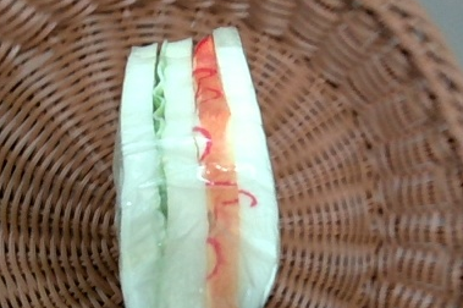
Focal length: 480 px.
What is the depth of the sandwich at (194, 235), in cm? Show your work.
Actual size ≈ 4.8 cm
Edge pixels: (118, 239), (279, 232)
Size in pixels = √((279 − 118)² + (239 − 232)²) = 161 px
Depth = focal length × actual size / size in pixels = 480 × 4.8 / 161 = 14.3 cm
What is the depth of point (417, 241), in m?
0.229
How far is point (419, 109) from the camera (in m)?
0.209
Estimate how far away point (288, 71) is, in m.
0.237
